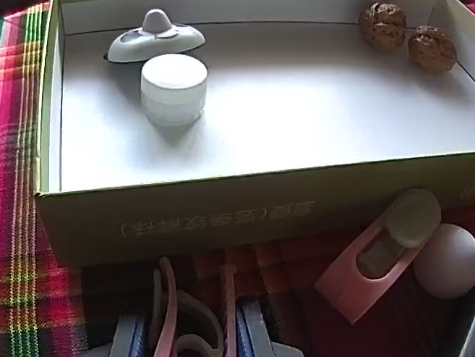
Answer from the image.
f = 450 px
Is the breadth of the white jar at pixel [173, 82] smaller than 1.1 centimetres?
No.
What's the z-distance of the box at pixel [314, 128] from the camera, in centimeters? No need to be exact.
18 centimetres.
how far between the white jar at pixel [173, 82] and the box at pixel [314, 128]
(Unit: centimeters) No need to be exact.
6 centimetres.
